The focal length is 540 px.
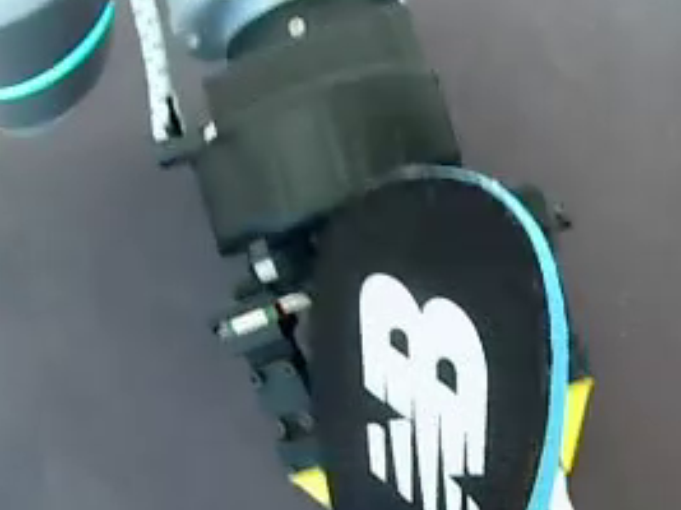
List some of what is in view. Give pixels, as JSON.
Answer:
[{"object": "insole", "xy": [424, 383]}]

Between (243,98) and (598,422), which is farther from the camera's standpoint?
(598,422)

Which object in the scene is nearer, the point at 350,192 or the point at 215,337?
the point at 350,192

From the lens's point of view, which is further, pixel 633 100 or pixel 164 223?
pixel 164 223

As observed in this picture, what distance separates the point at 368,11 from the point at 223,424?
0.204 meters

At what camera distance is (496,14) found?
0.999 feet

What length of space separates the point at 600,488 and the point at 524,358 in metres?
0.159

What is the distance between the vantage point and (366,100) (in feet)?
0.382

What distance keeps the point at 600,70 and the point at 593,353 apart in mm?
166

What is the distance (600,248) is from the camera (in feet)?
0.773

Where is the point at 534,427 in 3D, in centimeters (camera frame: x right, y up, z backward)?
(3.4, -3.0, -8.6)

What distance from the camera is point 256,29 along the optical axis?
6.68 inches

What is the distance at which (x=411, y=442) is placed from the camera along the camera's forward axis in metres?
0.113

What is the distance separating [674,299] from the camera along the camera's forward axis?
216 millimetres

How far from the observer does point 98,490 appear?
0.280m

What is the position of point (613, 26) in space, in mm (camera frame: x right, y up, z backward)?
(152, 149, -280)

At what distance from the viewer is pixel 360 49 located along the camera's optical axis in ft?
0.496

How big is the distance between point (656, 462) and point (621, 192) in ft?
0.443
